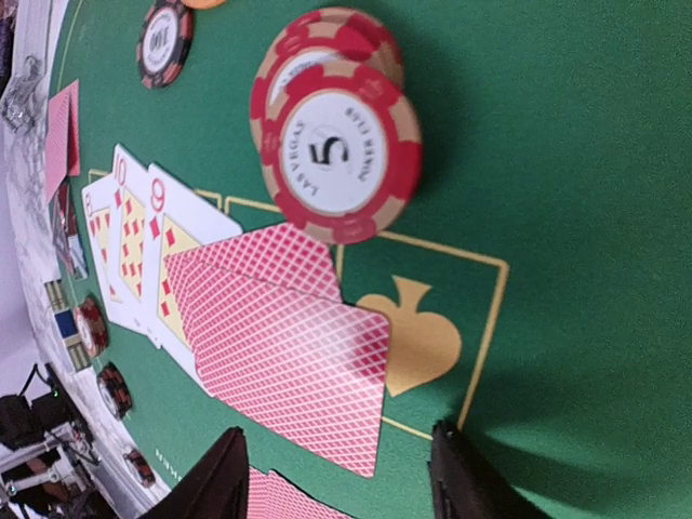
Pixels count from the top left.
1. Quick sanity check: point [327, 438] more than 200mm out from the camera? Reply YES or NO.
NO
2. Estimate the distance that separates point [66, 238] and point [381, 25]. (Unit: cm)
about 25cm
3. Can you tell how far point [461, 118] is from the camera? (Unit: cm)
about 7cm
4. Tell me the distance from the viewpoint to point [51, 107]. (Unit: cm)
about 22cm
